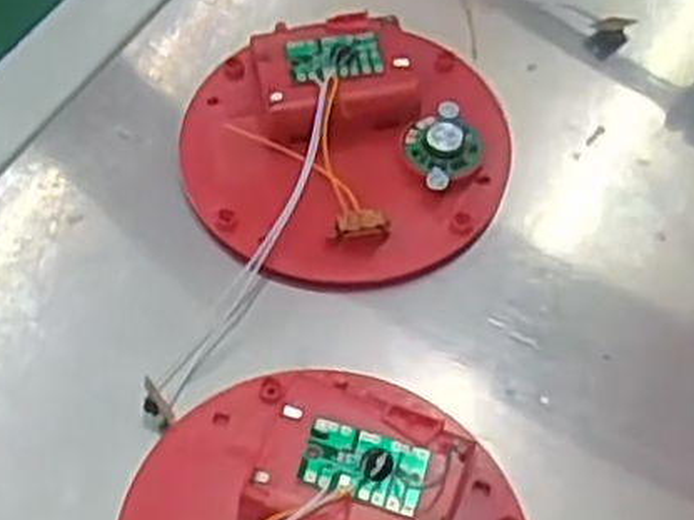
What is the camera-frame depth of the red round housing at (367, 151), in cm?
38.2
